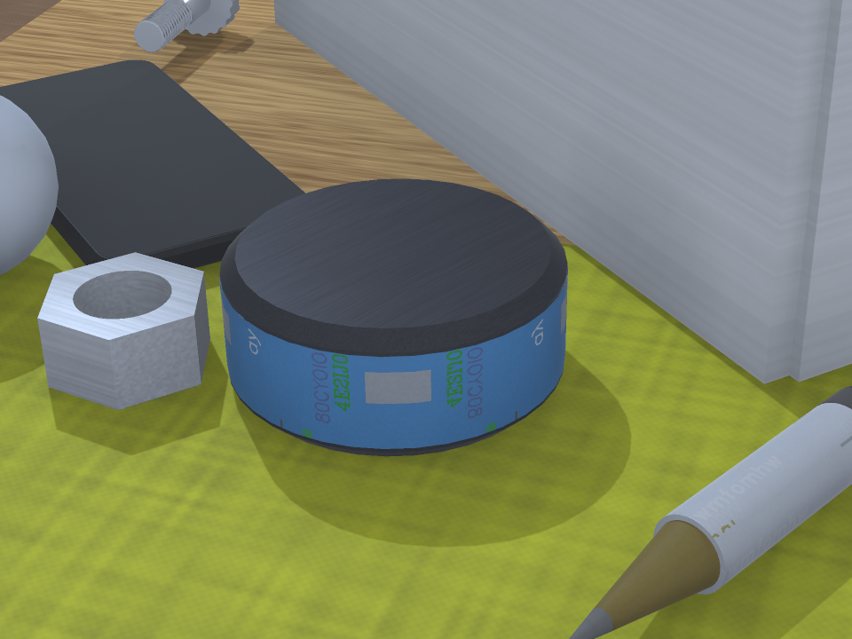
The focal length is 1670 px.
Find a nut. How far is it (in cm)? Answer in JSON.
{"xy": [129, 345], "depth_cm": 40.3}
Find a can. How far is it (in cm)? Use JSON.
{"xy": [394, 316], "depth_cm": 37.8}
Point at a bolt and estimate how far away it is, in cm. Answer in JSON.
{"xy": [181, 19], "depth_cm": 59.4}
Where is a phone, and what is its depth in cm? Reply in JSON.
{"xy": [145, 166], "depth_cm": 50.6}
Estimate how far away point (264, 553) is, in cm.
36.1
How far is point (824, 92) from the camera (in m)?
0.375
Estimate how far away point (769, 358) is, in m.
0.408
